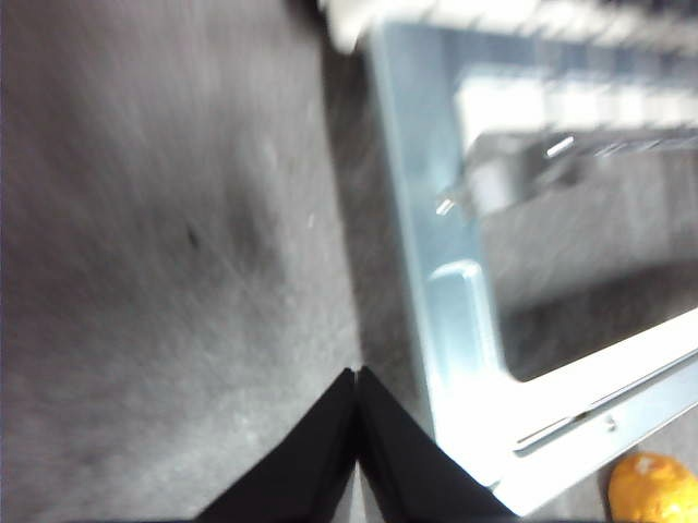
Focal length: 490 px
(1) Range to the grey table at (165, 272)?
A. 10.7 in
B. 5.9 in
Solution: B.
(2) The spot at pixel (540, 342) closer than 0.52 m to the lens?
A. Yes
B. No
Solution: A.
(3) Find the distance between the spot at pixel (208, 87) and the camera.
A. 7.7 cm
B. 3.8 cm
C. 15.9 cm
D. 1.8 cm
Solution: C.
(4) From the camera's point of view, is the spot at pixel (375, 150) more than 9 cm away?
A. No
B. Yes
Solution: B.
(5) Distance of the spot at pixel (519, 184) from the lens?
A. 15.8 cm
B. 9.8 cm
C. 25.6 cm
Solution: A.
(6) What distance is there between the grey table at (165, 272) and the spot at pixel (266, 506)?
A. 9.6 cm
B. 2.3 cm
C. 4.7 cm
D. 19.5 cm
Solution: A.
